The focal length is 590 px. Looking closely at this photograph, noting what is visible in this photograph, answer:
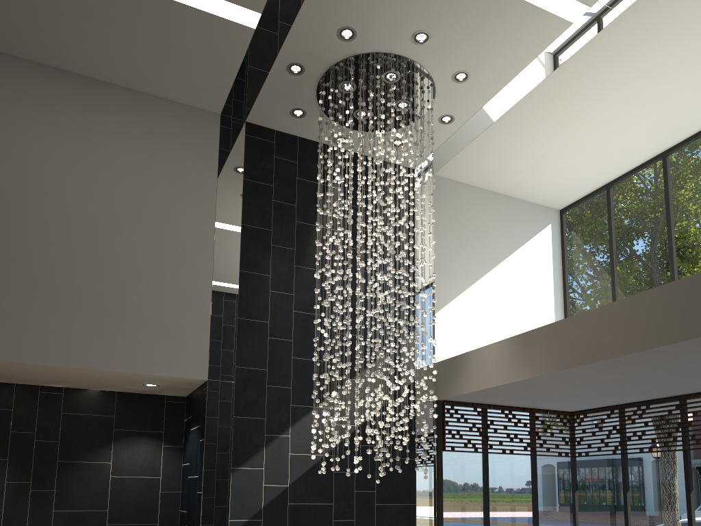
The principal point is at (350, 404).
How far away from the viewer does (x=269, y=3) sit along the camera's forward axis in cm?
529

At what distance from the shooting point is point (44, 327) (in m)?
5.77

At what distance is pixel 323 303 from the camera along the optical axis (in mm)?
6415

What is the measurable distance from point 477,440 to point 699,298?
11.8 feet

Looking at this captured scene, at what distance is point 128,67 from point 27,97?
105 centimetres

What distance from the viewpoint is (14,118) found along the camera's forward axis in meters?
5.89

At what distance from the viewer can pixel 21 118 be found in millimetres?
5917

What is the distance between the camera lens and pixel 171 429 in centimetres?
742

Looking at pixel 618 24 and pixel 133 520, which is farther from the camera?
pixel 133 520

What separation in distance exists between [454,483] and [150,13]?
599cm

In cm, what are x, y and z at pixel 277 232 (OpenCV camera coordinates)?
(-86, -203, 697)

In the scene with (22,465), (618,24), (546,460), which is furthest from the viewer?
(546,460)

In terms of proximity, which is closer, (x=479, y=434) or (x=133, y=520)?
(x=133, y=520)

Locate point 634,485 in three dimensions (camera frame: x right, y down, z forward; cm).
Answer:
(363, 103, 754)

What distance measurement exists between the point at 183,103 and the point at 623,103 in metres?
4.93

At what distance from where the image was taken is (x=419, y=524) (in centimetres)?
730

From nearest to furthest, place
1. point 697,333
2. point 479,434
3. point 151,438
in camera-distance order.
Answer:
point 697,333 < point 151,438 < point 479,434

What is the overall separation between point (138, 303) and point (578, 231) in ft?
20.7

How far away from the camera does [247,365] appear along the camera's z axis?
21.7ft

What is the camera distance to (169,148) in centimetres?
653

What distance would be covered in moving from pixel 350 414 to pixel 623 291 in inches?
161

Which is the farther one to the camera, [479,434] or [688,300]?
[479,434]

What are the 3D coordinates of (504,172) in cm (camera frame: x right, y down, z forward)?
(209, -315, 803)
